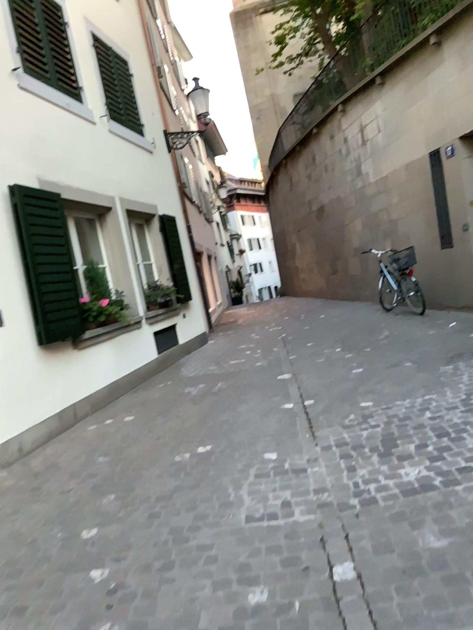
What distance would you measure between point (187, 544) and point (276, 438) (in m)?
1.49

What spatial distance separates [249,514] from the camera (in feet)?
9.34

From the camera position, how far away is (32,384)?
4742mm

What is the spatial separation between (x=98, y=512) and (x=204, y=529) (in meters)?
0.77

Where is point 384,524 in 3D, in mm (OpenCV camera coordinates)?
(710, 1030, 2498)

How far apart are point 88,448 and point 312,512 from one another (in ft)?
7.53

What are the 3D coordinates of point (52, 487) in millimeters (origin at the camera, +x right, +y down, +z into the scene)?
(-1280, 1251, 3656)

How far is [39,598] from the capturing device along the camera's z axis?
2363 millimetres

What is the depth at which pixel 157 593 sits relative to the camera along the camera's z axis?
2.24m

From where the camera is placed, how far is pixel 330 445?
3.64 m

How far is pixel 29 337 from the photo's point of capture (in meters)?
4.83

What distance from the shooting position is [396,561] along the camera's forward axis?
2.19 metres

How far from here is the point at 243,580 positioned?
2242 millimetres

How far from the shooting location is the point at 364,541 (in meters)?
2.39

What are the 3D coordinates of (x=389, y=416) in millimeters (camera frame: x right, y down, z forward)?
(1156, 810, 3936)
